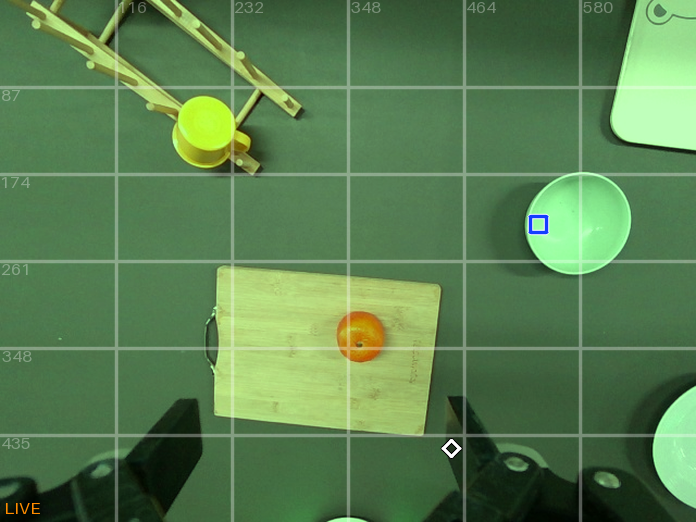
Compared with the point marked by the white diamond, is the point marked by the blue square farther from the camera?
yes
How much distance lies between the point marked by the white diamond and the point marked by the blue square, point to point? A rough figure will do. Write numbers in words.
fifty-two centimetres
